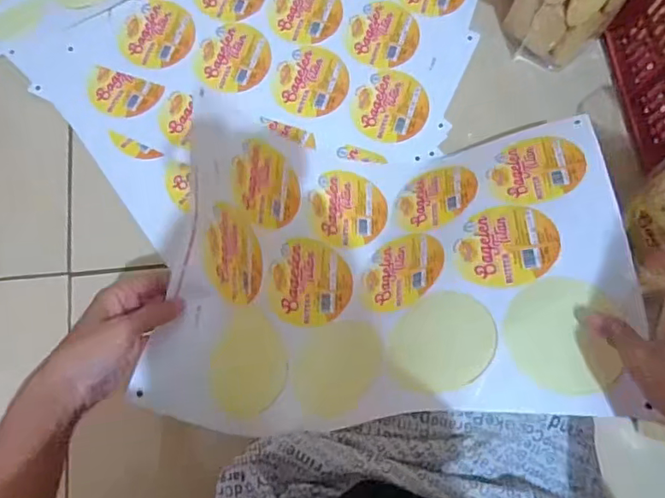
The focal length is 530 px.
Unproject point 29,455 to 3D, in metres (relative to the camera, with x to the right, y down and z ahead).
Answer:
(-0.207, 0.142, 0.351)

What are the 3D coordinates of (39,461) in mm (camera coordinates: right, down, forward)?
(-204, 148, 358)

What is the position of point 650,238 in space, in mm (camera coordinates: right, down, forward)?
(311, -10, 529)

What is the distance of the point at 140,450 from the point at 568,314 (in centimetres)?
56.3

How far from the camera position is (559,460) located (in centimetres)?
48.4

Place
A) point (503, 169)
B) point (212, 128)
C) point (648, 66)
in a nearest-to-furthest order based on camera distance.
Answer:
1. point (212, 128)
2. point (503, 169)
3. point (648, 66)

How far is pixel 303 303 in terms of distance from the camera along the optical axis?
55.2 centimetres

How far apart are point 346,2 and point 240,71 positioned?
16.8cm

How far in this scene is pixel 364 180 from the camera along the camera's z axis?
629mm

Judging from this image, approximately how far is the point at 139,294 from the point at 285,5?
0.446 metres

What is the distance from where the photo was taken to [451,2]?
70.3 cm

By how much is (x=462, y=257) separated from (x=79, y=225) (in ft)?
1.438

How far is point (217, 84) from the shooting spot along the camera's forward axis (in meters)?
0.658

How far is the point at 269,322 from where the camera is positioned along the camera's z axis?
0.507m

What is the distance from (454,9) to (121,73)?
0.434 metres

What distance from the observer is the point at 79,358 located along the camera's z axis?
39.4 centimetres

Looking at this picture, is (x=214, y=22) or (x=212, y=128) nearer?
(x=212, y=128)

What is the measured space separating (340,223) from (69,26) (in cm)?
43.5

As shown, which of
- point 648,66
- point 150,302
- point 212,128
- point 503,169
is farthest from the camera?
point 648,66

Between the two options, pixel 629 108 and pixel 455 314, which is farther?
pixel 629 108

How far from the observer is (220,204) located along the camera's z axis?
19.57 inches

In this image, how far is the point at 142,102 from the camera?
0.651 m

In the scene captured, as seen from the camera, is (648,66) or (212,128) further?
(648,66)
